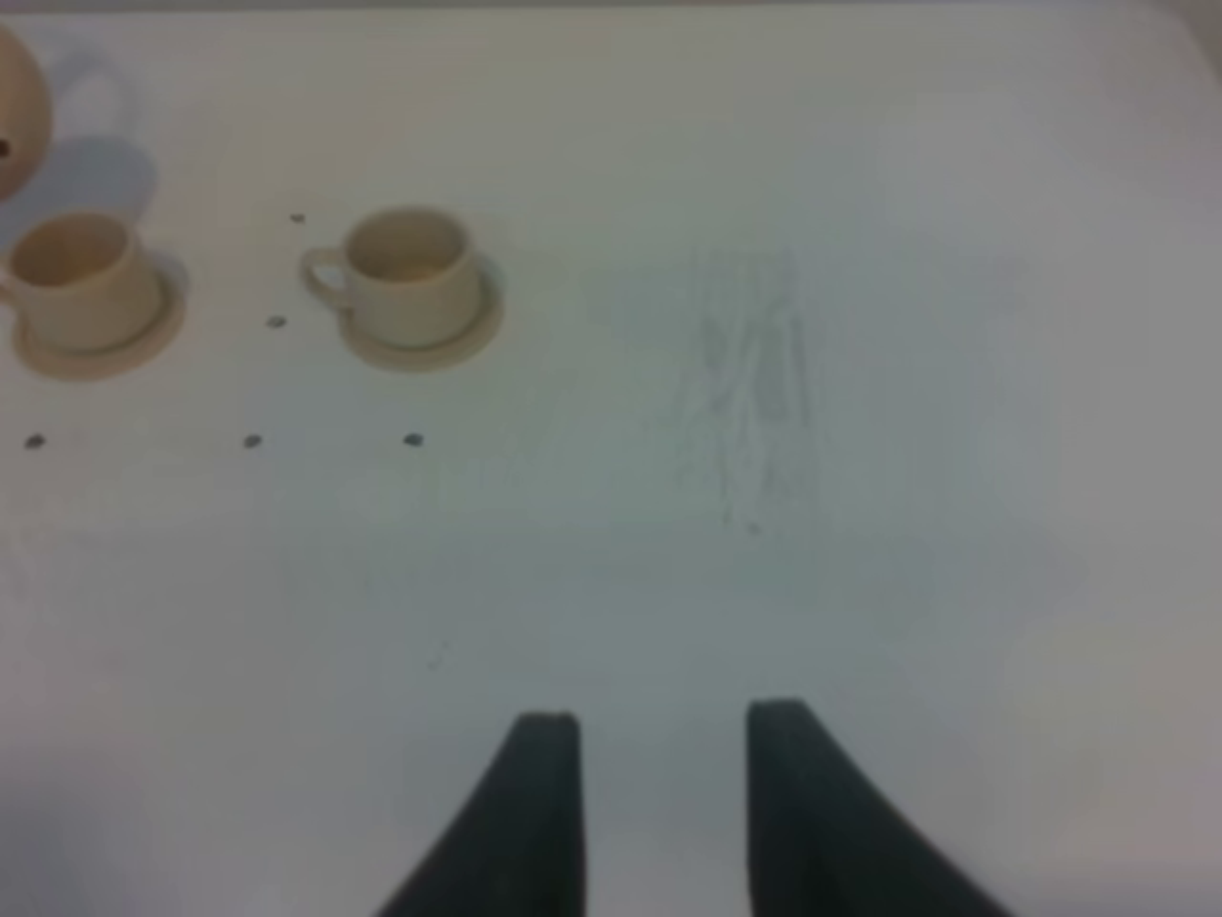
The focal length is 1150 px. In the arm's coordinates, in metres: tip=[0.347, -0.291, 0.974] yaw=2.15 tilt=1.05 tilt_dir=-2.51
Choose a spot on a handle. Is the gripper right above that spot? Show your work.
Handle: at (316, 258)
Where the gripper would land: below the picture
Offset right in the picture ≈ -0.152 m
Offset up in the picture ≈ 0.338 m
Picture right, in the arm's axes = (cos(yaw), sin(yaw)) = (cos(2.15), sin(2.15)) = (-0.547, 0.837)
Picture up, in the arm's axes = (-sin(yaw), cos(yaw)) = (-0.837, -0.547)
Move = offset right × picture right + offset up × picture up = -0.152 × (-0.547, 0.837) + 0.338 × (-0.837, -0.547) = (-0.200, -0.312) m
Target = tip + move = (0.347, -0.291) + (-0.200, -0.312) = (0.147, -0.603) m
Distance to move = √((-0.200)² + (-0.312)²) = 0.371 m
Lined up (within 0.02 m)? 0.371 ≥ 0.02, so no
